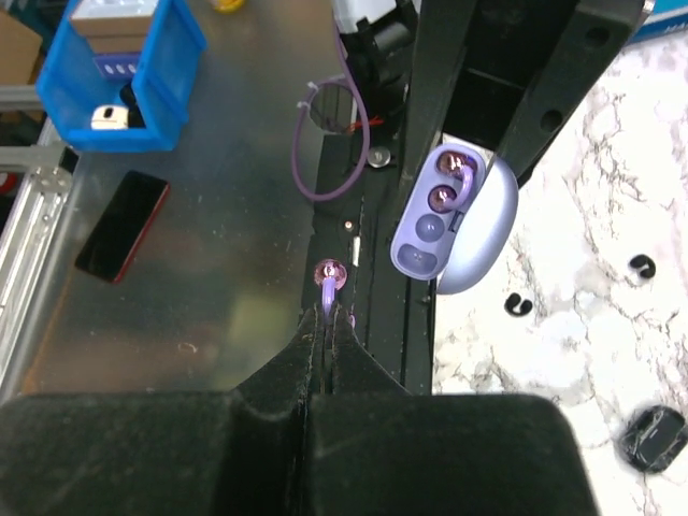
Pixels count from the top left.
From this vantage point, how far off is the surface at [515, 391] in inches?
approx. 17.1 inches
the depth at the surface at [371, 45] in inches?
approx. 17.1 inches
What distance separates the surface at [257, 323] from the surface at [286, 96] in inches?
approx. 13.0 inches
